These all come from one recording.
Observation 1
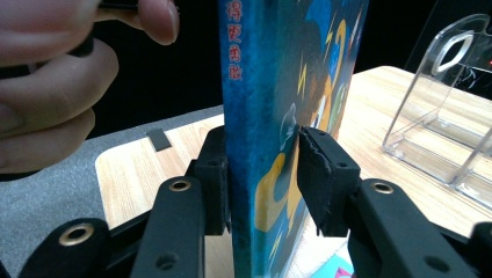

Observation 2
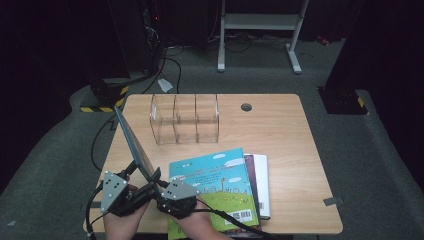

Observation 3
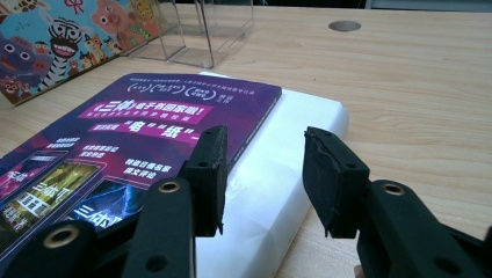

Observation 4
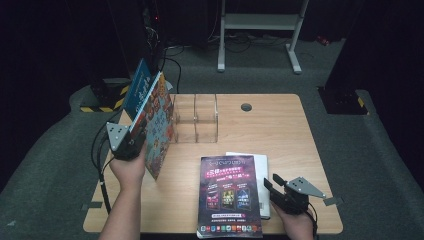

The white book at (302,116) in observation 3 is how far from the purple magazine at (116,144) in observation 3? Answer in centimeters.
13.6 centimeters
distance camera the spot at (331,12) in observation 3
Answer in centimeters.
45.8 centimeters
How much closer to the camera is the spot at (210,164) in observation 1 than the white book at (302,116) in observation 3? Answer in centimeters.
11.3 centimeters
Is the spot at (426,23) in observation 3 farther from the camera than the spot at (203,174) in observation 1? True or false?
true
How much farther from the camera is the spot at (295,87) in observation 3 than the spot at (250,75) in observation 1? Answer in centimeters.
22.5 centimeters
